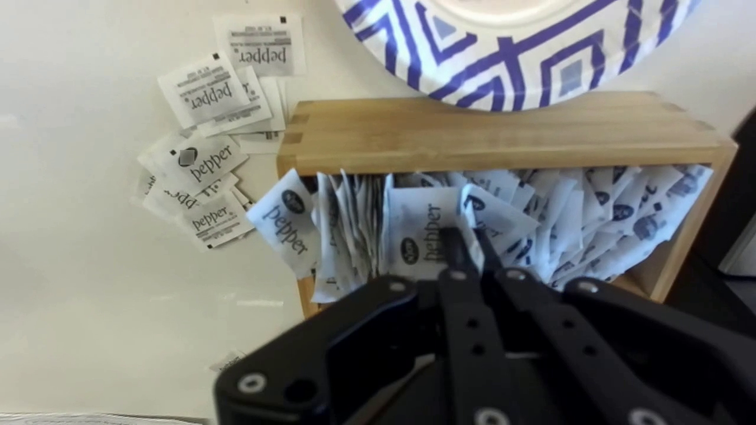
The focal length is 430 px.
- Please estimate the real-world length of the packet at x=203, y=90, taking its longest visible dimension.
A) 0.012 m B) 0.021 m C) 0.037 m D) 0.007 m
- C)
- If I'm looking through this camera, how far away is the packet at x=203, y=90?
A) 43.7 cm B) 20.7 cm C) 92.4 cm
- B)
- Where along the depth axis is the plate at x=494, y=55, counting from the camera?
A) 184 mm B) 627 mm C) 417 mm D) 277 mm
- A)
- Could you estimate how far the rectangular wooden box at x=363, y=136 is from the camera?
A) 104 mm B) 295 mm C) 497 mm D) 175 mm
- D)
